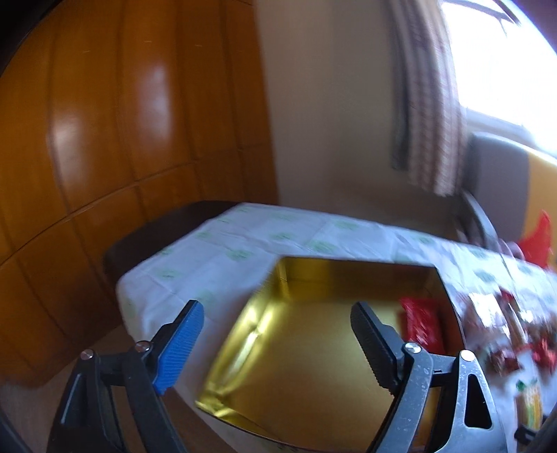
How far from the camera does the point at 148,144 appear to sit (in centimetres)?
88.2

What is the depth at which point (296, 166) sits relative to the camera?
1646 mm

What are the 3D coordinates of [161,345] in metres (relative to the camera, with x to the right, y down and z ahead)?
(-0.047, 0.047, 0.067)

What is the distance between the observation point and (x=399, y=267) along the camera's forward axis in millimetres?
297

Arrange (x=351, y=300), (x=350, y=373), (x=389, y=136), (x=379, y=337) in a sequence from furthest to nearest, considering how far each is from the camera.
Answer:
(x=389, y=136), (x=351, y=300), (x=350, y=373), (x=379, y=337)

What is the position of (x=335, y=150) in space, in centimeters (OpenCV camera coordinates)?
(39.3, -53.8, 140.1)

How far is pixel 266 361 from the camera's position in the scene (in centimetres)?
22.9

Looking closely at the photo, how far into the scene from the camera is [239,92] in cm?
128.0

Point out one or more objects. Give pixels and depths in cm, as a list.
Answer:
- red packet (420, 324): 21.9 cm
- curtain (428, 104): 72.2 cm

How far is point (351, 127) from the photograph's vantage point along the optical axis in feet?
4.136

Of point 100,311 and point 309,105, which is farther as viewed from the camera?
point 309,105

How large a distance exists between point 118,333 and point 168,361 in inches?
48.51

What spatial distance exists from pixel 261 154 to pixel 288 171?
262mm

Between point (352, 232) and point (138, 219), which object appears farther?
point (138, 219)

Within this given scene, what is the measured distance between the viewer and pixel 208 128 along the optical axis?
1.168 meters

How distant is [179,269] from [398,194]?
1324 millimetres

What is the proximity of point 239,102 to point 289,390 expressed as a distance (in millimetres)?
1565

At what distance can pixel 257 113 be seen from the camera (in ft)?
4.821
